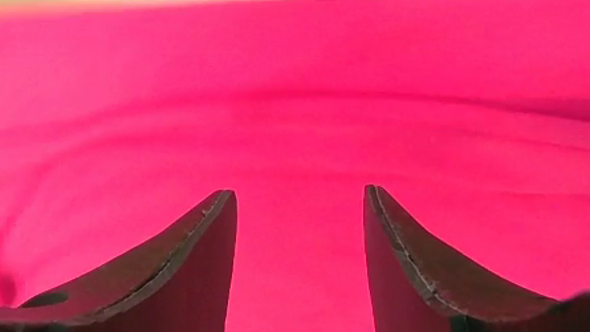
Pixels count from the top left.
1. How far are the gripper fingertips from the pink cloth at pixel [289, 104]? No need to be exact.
~0.10 meters
